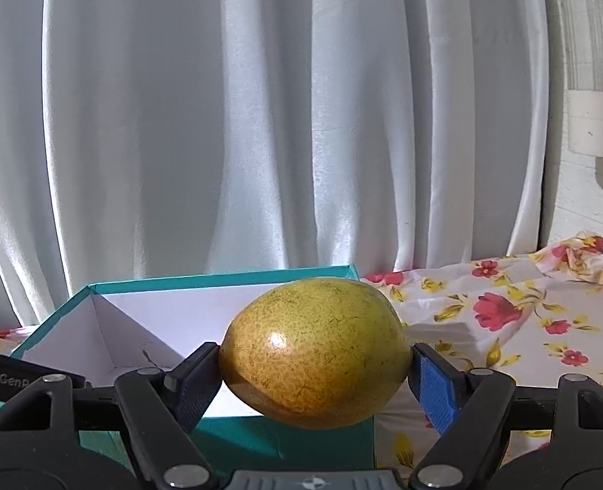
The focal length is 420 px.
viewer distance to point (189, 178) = 0.532 m
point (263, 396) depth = 0.117 m
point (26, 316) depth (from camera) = 0.529 m
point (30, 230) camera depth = 0.495 m
